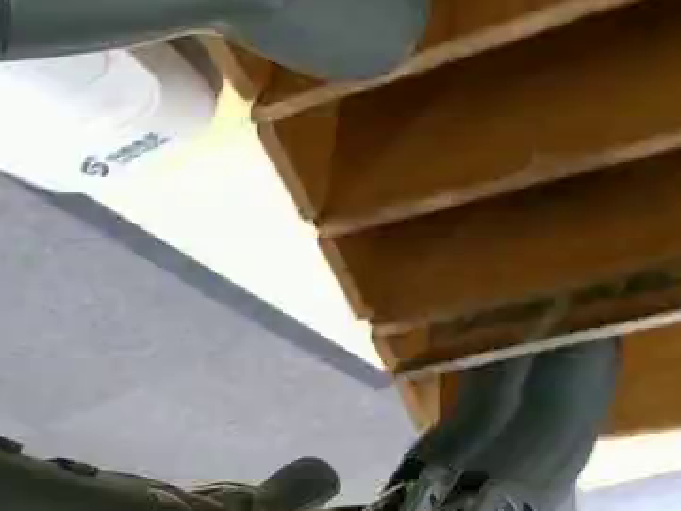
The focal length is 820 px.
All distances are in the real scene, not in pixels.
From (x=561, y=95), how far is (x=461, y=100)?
0.02 meters

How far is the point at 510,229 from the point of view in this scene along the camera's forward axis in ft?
0.54

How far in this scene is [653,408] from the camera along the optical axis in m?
0.16

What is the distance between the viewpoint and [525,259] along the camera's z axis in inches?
6.28

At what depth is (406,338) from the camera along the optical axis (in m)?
0.17

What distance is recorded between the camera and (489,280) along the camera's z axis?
0.528ft

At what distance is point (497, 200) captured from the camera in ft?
0.56

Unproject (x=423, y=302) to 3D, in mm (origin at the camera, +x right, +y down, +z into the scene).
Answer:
(17, 10, 166)

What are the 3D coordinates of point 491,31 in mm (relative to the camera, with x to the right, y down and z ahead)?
(24, -36, 130)

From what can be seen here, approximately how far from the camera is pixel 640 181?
0.509 ft

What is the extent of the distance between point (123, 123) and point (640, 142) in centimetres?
18.0

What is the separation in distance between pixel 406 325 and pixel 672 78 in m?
0.07

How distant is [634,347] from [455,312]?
40 millimetres

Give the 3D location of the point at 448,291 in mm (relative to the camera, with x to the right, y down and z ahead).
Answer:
(22, 7, 165)

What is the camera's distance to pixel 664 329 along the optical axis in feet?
0.54

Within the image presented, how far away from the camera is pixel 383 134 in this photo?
16.3 centimetres
